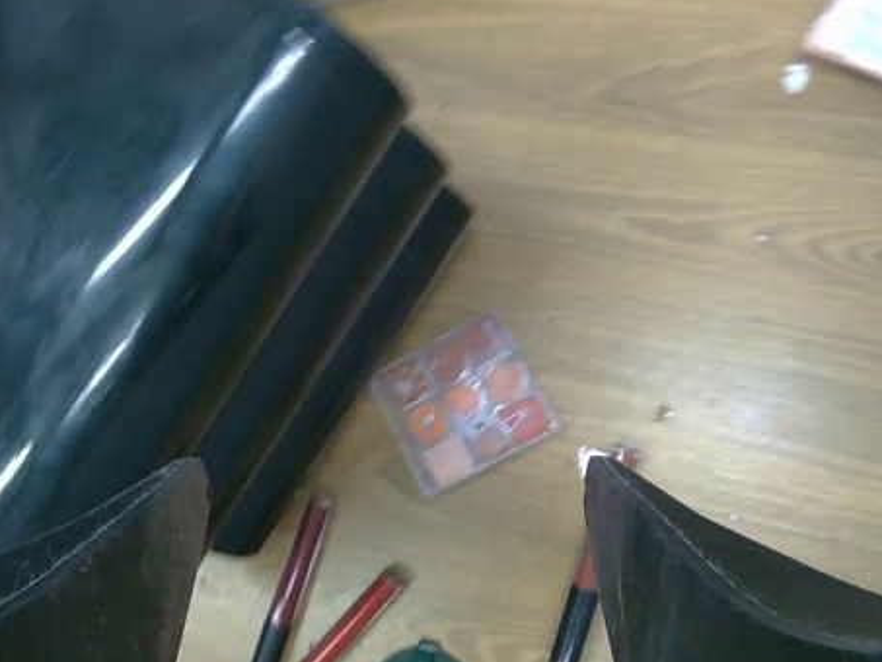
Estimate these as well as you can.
6 cm forward along the gripper axis — would that still leave it short of the palette located at (464, 404)? Return a boolean.
=> true
How much left-right adjustment before the fingers are lined up with the palette located at (464, 404)? Answer in a sentence.
=> The lateral shift required before the jaws line up with the palette located at (464, 404) is 2.6 cm right.
